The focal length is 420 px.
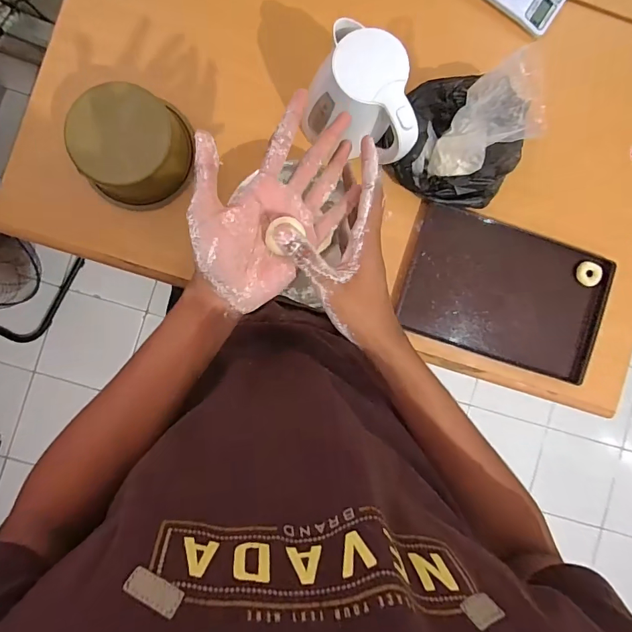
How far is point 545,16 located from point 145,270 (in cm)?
87.2

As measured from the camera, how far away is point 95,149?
58.0 centimetres

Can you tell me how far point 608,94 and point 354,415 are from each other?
848mm

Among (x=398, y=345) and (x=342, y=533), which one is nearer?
(x=342, y=533)

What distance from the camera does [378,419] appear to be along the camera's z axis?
0.373 meters

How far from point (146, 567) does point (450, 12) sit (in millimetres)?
913

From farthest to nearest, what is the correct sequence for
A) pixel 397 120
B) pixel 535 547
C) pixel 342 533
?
pixel 397 120 > pixel 535 547 > pixel 342 533

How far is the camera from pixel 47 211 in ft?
2.290

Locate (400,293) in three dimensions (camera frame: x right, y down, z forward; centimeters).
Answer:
(15.1, -4.7, 77.8)

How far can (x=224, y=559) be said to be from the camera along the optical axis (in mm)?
223

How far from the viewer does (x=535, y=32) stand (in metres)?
0.729

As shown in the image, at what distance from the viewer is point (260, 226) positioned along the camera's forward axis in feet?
1.119

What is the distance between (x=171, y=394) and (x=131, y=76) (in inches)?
23.92

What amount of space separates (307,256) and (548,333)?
68.6cm

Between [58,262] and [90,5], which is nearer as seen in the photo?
[90,5]

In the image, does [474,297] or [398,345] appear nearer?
[398,345]

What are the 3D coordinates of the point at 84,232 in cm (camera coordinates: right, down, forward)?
(-42.0, -15.3, 72.4)

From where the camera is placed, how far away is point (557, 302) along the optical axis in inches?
32.84

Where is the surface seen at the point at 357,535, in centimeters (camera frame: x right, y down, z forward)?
(2.0, 10.8, 23.3)

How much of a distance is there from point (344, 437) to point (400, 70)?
0.468 meters

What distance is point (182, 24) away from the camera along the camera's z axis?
0.671 meters

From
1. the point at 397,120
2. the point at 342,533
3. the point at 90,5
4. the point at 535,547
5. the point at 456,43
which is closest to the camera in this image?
the point at 342,533

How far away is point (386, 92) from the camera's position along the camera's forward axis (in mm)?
527
